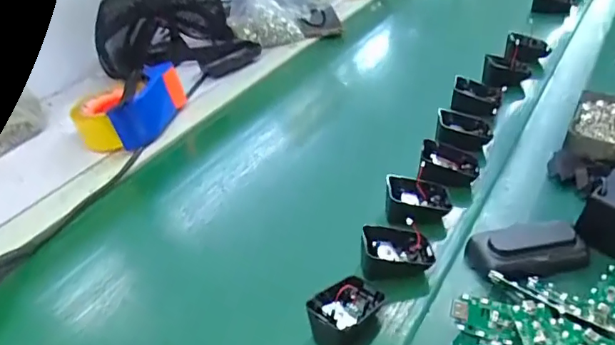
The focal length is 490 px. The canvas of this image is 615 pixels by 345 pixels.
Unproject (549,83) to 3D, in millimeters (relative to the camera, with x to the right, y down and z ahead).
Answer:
(359, -132, 729)

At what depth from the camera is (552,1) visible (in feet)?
3.425

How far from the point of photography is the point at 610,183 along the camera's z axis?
466mm

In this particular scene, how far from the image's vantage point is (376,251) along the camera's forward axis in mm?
469

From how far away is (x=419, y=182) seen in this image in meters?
0.528

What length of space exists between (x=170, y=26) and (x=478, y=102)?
0.592 m

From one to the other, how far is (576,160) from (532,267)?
17.5 cm

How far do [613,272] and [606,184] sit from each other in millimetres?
83

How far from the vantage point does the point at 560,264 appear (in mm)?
456

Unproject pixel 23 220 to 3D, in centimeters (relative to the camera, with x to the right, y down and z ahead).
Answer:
(-33.6, 5.7, 58.3)

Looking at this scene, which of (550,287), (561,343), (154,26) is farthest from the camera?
(154,26)

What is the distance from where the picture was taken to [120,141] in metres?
0.638

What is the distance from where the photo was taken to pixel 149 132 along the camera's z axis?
67.2 cm

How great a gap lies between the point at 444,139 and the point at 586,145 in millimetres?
157

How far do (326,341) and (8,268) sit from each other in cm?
33.9

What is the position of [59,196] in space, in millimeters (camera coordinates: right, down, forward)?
(-305, 29, 605)

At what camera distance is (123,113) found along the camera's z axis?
64.2 centimetres

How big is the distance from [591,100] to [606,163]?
12.0cm

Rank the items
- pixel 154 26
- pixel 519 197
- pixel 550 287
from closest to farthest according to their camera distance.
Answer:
pixel 550 287, pixel 519 197, pixel 154 26

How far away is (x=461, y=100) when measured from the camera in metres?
0.672

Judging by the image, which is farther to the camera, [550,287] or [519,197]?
[519,197]

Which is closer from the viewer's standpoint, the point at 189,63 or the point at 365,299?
the point at 365,299

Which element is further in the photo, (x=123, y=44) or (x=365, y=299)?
(x=123, y=44)
